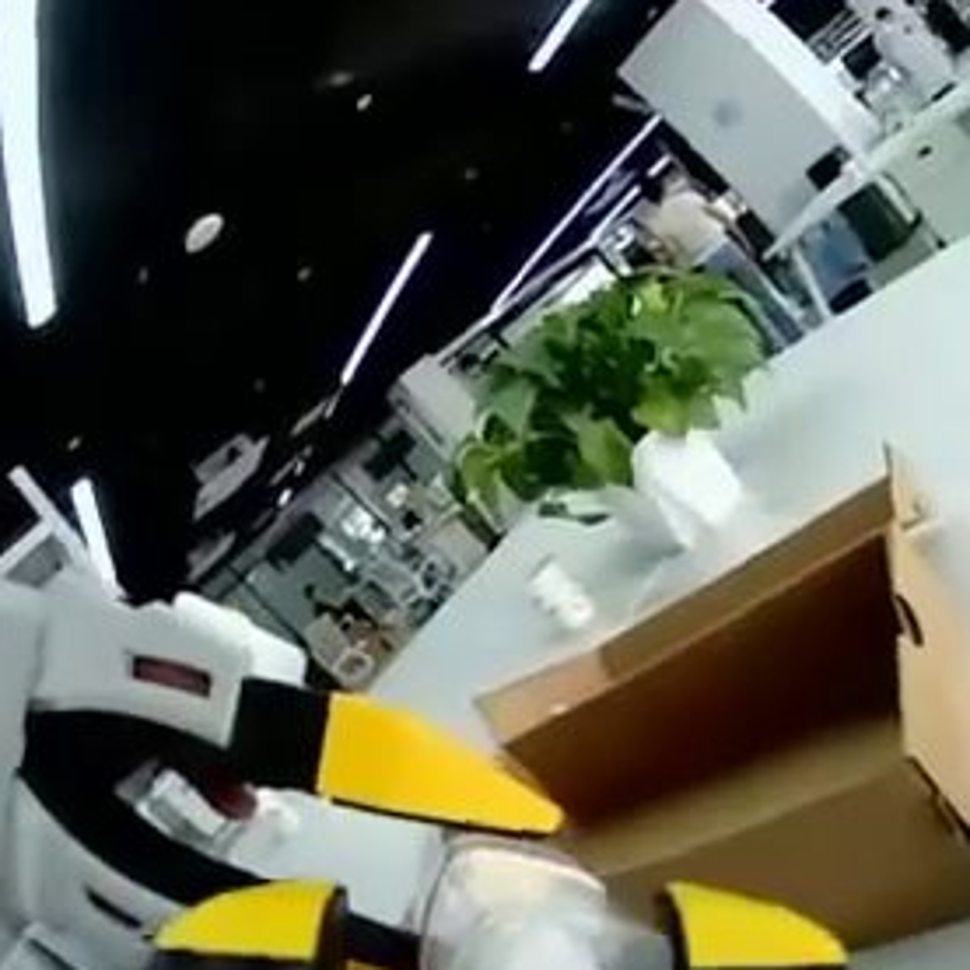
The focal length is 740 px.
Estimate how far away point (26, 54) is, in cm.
127.4
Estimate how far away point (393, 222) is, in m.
4.574
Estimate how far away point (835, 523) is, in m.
0.467
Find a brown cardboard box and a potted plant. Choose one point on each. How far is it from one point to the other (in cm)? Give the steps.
Brown cardboard box: at (772, 740), depth ≈ 39.2 cm
Potted plant: at (600, 400), depth ≈ 71.8 cm
Offset in the image plane ≈ 26.2 cm
Depth offset = 71.8 - 39.2 = 32.6 cm
Distance = √(offset in the image plane² + depth offset²) = √(26.2² + 32.6²) = 41.8 cm
